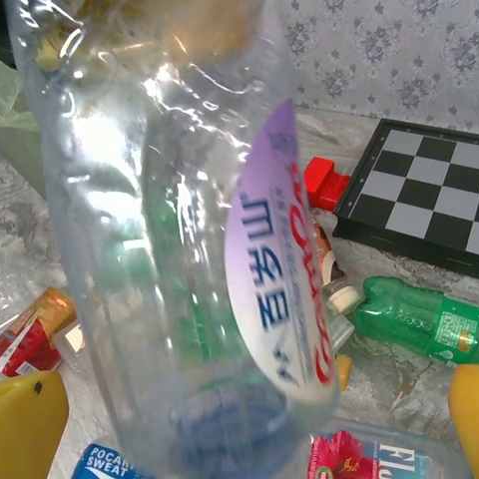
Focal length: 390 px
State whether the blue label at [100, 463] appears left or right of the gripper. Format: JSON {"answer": "left"}
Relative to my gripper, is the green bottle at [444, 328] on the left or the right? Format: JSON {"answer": "right"}
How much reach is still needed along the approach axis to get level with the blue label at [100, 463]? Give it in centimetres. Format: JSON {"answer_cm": 12}
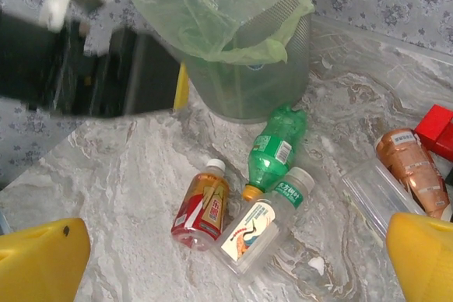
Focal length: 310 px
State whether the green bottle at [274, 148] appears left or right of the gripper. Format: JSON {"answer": "right"}
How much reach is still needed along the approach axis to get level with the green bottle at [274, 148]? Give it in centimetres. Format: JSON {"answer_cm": 30}
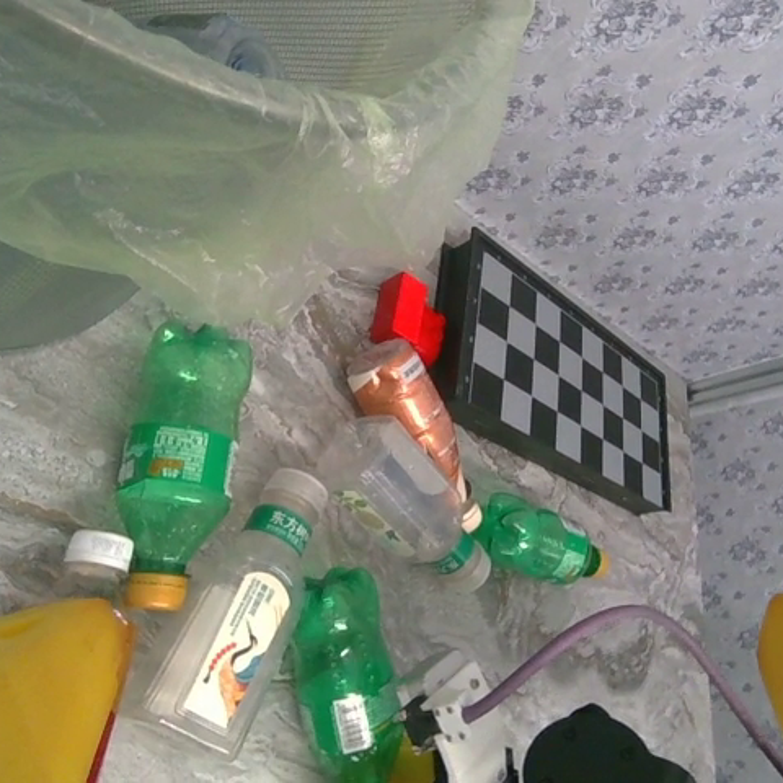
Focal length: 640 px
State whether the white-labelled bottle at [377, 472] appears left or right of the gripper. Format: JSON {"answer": "left"}
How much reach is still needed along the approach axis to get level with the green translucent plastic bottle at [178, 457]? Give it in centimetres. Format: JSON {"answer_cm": 22}
